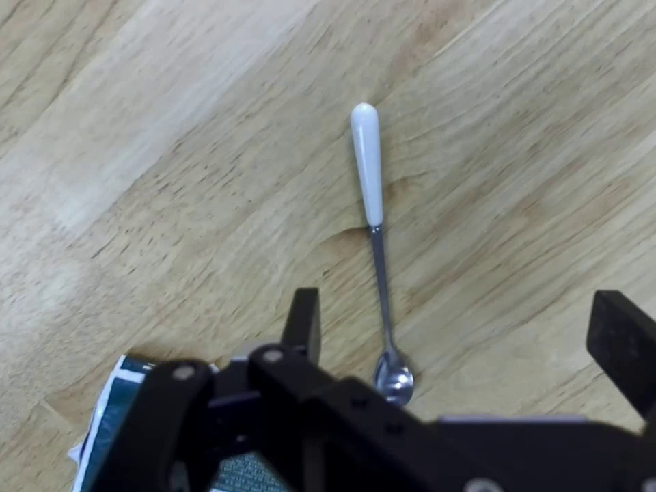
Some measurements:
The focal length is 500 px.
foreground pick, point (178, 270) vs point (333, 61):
Point (333, 61).
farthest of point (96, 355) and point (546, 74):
Point (96, 355).
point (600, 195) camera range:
25.7 cm.
